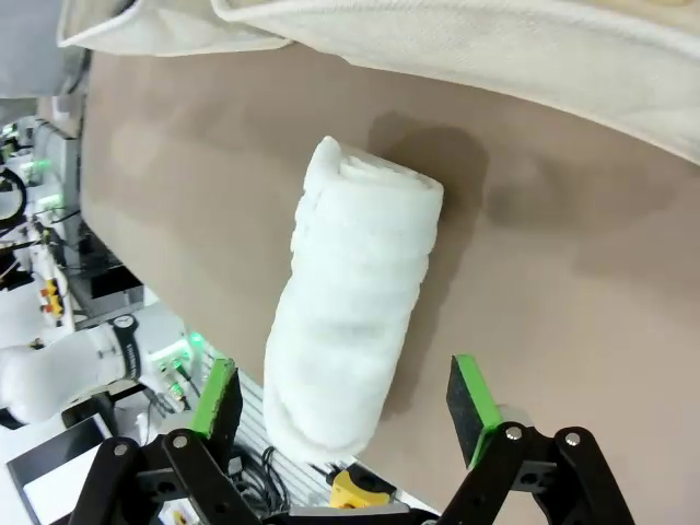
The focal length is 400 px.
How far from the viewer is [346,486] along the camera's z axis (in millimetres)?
503

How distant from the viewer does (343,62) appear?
261 millimetres

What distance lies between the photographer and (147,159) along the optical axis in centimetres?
46.1

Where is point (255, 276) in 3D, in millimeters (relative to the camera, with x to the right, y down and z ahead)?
(-90, 5, 365)

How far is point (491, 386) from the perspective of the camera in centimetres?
24.3

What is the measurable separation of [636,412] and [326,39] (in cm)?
27.7

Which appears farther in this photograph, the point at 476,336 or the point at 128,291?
the point at 128,291

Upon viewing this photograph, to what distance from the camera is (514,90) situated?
18.7cm

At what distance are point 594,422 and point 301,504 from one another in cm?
62.1

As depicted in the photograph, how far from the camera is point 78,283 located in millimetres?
1634

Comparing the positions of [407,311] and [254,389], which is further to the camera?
[254,389]

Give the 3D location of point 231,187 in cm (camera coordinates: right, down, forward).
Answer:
(-11.5, -8.0, 36.3)

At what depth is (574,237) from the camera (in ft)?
0.64

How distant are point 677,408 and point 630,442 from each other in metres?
0.04

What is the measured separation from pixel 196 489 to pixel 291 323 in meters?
0.15

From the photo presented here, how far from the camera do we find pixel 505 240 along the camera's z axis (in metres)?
0.22

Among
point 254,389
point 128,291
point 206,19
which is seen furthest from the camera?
point 128,291

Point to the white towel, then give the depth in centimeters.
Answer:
[351, 329], 21.8 centimeters
